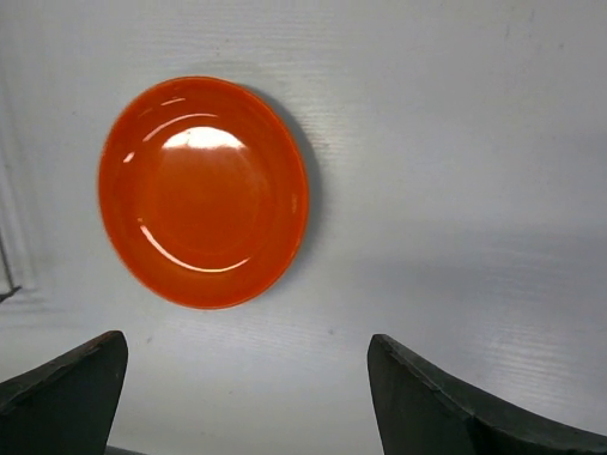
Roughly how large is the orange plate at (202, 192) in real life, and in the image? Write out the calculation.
Real size ≈ 15.1 cm
Edges: (203, 77), (203, 308)
Size in pixels = 308 - 77 = 231 px
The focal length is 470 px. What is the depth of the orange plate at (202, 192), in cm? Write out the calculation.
Distance from the camera = focal length · real size / size in pixels = 470 · 15.1 / 231 = 30.7 cm
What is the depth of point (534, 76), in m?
0.26
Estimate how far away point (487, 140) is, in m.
0.27
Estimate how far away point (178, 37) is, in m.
0.31
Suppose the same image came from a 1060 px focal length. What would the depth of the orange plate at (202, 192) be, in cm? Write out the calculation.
Distance from the camera = focal length · real size / size in pixels = 1060 · 15.1 / 231 = 69.3 cm
